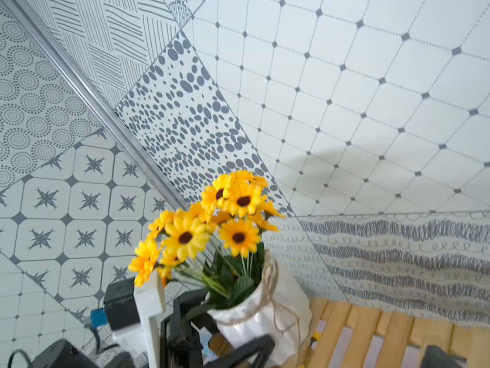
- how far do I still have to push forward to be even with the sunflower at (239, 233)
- 15.7 cm
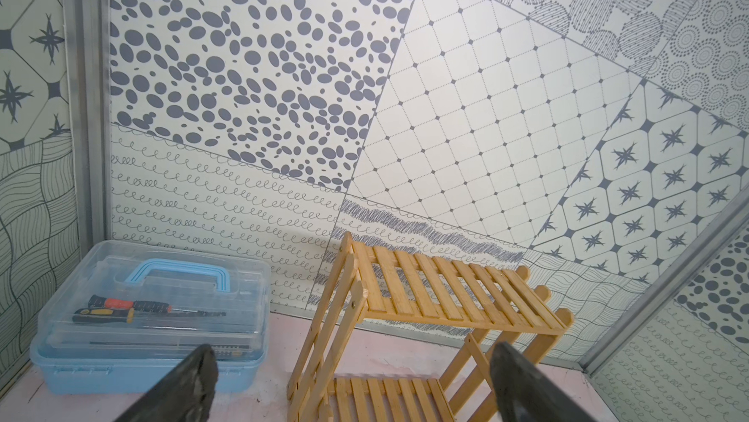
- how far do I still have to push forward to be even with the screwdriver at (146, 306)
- 22.6 cm
